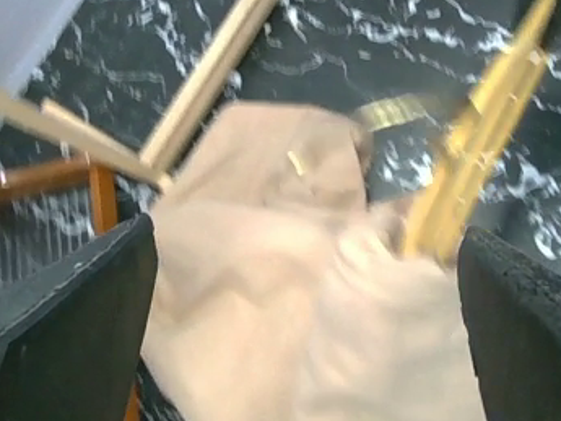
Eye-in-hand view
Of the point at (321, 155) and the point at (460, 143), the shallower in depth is the point at (460, 143).
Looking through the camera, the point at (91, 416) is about 111 mm away.
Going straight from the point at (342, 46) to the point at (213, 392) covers 311 mm.
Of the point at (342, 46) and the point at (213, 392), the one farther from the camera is the point at (342, 46).
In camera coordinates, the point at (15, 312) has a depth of 91 mm.
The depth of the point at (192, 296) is 448 mm.
